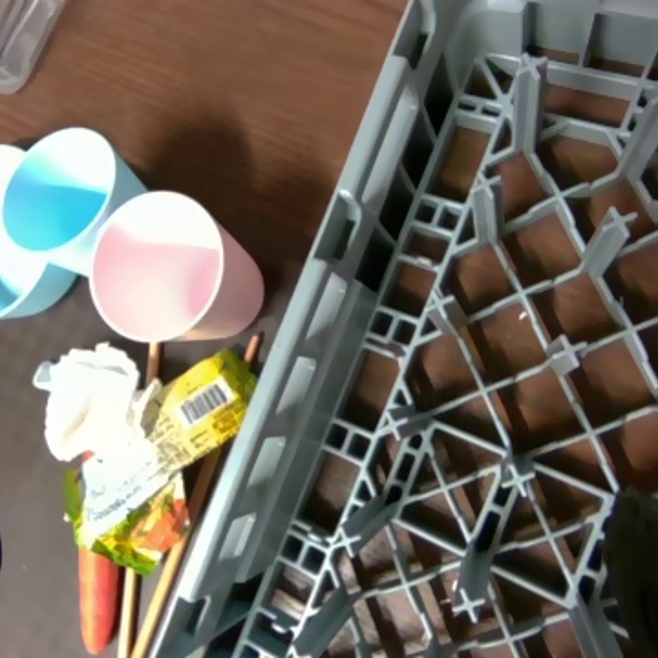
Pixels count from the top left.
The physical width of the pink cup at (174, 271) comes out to 8.4 centimeters.
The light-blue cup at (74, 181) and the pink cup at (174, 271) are 8.5 centimeters apart.
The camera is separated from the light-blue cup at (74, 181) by 34.9 centimeters.
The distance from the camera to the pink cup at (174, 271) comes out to 33.3 centimeters.
